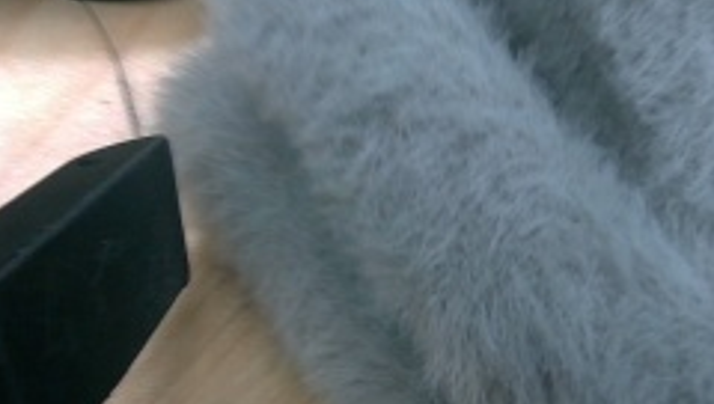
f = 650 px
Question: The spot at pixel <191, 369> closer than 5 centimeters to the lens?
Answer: No.

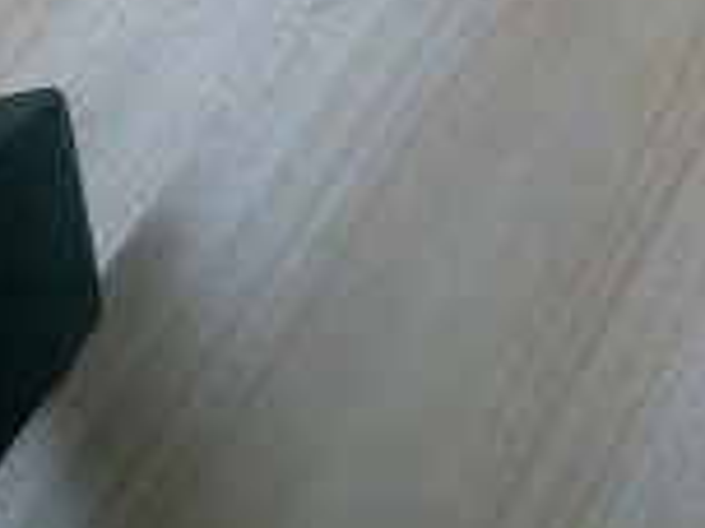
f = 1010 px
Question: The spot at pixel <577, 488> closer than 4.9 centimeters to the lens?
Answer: No.

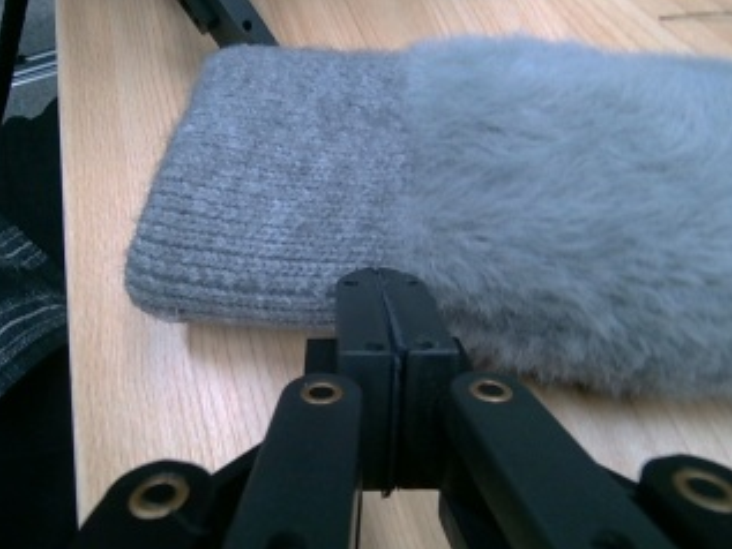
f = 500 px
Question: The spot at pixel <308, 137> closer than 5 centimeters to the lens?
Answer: No.

